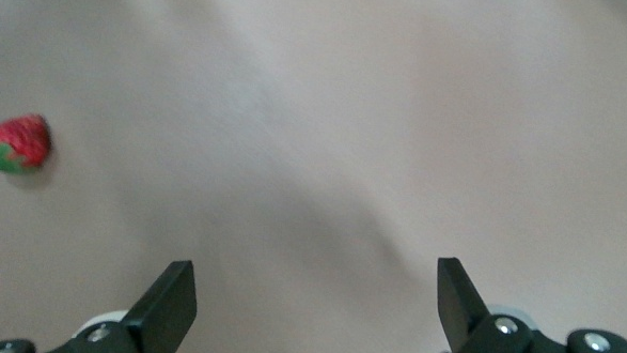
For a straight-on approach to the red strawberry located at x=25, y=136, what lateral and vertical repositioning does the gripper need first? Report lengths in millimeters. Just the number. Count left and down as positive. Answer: +174, -40
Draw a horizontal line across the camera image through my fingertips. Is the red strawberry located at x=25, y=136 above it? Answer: yes
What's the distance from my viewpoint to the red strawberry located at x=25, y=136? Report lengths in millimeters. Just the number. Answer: 238
